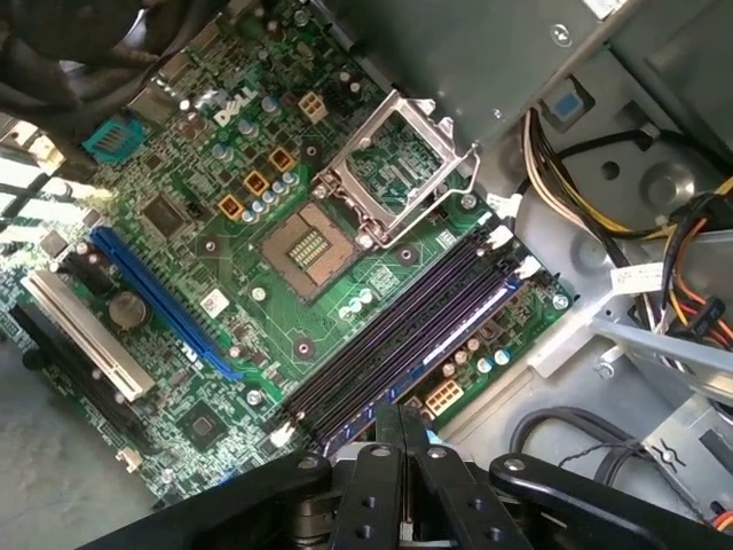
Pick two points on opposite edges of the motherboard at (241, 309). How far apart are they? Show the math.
Actual size ≈ 24.9 cm
Endpoints: (107, 441), (435, 120)
Apparent size = √((435 - 107)² + (441 - 120)²) = 459 px
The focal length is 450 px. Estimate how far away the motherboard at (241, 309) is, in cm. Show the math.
Depth = focal length × actual size / apparent size = 450 × 24.9 / 459 = 24.4 cm
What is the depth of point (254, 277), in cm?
24.8
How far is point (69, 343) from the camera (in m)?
0.25
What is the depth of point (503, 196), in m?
0.25
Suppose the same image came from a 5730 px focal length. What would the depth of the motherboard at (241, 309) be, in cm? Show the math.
Depth = focal length × actual size / apparent size = 5730 × 24.9 / 459 = 310.8 cm
